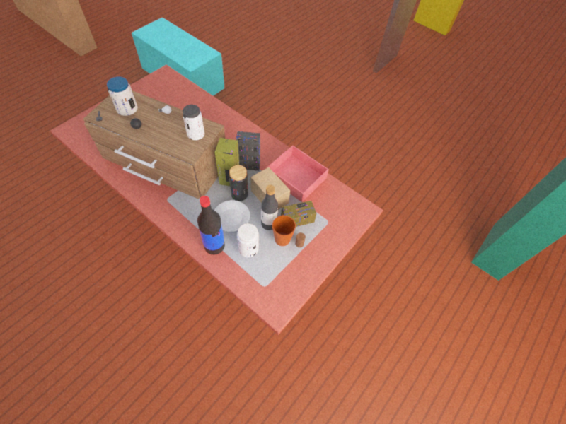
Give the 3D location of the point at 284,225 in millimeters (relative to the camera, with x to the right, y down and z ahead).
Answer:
(4, 51, 1371)

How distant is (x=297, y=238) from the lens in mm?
1336

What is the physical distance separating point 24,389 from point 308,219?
1.448 m

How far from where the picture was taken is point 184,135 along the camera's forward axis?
4.472 ft

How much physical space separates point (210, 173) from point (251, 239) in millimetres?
368

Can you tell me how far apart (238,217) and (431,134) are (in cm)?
177.3

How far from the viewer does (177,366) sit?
5.555 feet

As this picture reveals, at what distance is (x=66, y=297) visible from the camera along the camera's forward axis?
1833mm

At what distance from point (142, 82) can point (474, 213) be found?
201.5 centimetres

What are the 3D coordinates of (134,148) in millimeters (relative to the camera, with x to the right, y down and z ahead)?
(-549, -236, 1361)

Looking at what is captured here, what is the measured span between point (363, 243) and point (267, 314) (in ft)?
3.301

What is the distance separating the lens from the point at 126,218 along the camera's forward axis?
2.095 metres

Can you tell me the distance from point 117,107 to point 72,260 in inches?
39.03

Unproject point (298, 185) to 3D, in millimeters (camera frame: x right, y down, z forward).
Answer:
(63, -110, 1531)

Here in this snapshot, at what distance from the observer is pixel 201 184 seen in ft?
4.628

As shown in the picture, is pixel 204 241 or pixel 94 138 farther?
pixel 94 138

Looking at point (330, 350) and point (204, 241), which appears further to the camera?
point (330, 350)

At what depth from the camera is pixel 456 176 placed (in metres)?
2.400

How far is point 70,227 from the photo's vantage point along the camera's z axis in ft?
6.706

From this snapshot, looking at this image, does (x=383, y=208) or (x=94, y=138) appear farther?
(x=383, y=208)

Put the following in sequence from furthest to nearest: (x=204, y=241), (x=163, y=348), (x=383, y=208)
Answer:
1. (x=383, y=208)
2. (x=163, y=348)
3. (x=204, y=241)

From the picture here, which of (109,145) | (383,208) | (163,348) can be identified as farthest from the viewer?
(383,208)

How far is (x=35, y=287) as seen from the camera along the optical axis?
6.078 feet
